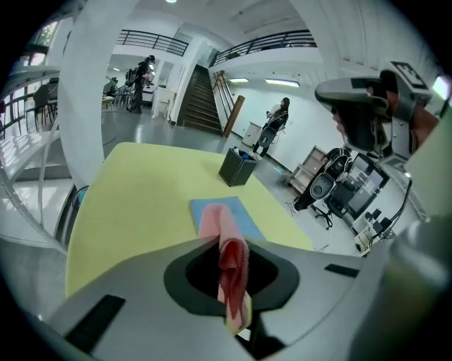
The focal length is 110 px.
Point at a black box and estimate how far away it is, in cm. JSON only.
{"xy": [236, 169], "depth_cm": 36.0}
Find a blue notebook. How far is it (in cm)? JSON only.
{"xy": [247, 227], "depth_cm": 25.6}
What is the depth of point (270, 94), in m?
2.909
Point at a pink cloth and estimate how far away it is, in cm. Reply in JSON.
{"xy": [217, 221], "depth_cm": 11.2}
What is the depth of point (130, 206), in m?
0.182
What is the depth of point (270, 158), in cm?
318.8
